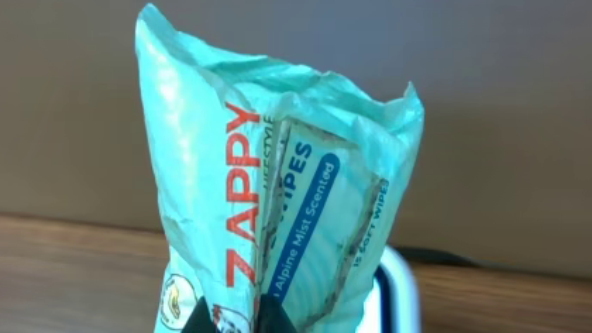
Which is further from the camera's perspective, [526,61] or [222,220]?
[526,61]

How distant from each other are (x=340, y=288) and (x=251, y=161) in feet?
0.12

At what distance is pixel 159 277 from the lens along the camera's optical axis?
0.28m

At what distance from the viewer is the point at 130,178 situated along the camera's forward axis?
25.6 cm

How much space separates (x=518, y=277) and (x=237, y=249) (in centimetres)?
23.2

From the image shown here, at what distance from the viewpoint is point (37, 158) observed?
0.26 metres

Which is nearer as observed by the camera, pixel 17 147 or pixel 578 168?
pixel 578 168

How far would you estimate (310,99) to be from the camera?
9.6 cm

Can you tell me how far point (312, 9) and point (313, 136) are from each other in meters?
0.08

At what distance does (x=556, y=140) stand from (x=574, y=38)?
46 mm

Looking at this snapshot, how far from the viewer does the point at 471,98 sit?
177 millimetres

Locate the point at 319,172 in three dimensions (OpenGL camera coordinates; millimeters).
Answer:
(4, -1, -90)

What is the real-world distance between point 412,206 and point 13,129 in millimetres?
219

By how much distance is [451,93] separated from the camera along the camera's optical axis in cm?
17.7

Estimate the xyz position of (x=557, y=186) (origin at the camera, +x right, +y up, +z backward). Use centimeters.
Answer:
(10.9, -0.8, -20.6)

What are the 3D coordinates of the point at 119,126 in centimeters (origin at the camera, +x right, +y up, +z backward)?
(-9.0, 2.0, -22.2)

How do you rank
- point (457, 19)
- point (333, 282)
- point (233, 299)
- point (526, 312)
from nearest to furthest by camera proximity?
1. point (233, 299)
2. point (333, 282)
3. point (457, 19)
4. point (526, 312)

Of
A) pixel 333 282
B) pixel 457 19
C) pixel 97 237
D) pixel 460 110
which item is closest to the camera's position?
pixel 333 282

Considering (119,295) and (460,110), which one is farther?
(119,295)

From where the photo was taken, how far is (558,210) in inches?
8.56

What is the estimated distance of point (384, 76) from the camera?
0.18 meters

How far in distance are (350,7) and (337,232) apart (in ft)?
0.30

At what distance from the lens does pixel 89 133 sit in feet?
0.76
